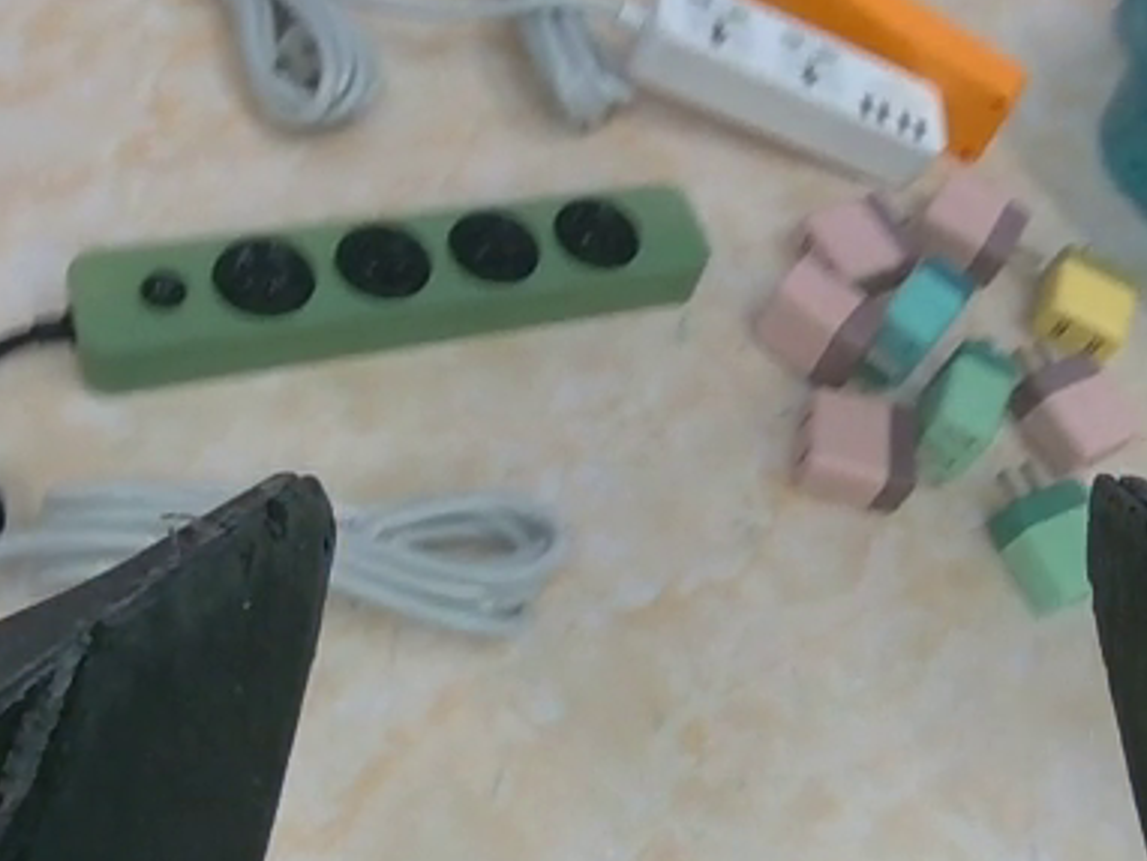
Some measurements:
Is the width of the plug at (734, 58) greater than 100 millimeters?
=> no
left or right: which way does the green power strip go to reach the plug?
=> right
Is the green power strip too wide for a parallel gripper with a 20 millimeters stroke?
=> yes
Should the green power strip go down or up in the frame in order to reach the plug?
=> up
